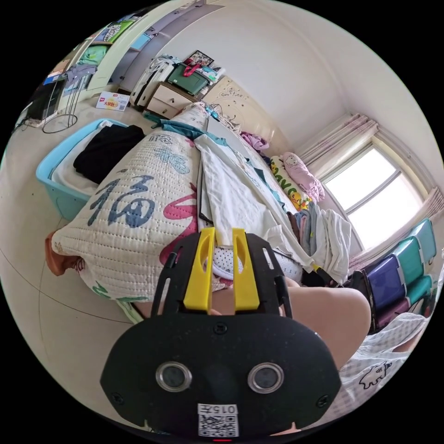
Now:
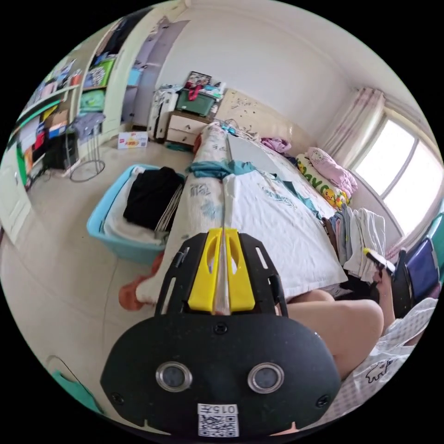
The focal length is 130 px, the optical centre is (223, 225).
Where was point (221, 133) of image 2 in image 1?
[203, 113]
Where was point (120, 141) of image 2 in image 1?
[101, 100]
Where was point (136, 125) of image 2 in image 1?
[122, 89]
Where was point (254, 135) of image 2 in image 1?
[235, 125]
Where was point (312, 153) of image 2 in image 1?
[288, 157]
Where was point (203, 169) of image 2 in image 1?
[173, 124]
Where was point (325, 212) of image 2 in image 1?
[290, 210]
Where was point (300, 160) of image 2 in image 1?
[274, 161]
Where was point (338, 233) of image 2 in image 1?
[303, 229]
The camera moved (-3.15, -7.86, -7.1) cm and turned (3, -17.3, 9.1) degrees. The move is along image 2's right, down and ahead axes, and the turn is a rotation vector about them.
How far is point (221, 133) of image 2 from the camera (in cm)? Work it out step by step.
Match in image 1: (203, 113)
Lens distortion: too large to triangulate
Estimated depth ≈ 114.4 cm
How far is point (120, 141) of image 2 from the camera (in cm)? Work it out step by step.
Match in image 1: (101, 100)
Lens distortion: too large to triangulate
Estimated depth ≈ 105.4 cm
